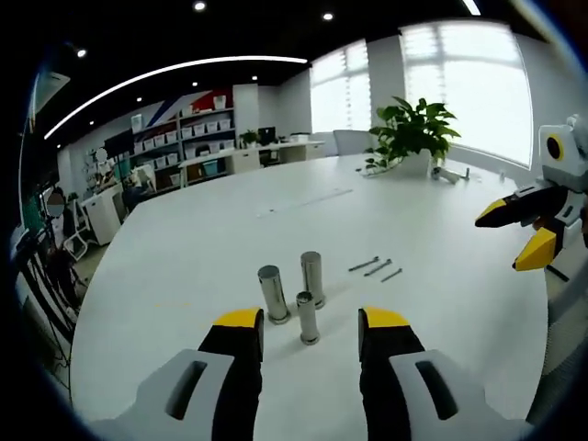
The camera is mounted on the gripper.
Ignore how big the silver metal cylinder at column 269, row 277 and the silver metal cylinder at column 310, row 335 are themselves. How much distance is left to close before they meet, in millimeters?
25
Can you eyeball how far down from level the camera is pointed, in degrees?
25
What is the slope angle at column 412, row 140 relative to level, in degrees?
68
